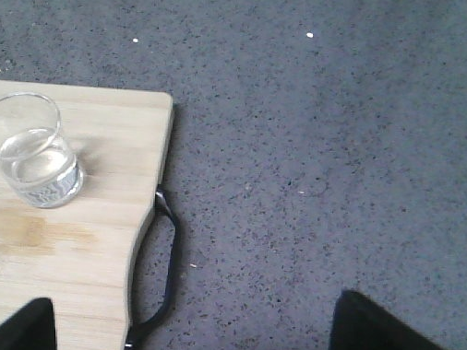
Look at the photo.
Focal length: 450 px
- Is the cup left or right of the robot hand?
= left
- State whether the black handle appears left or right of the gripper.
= left
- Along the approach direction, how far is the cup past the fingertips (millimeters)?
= 166
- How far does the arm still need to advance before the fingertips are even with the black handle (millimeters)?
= 118
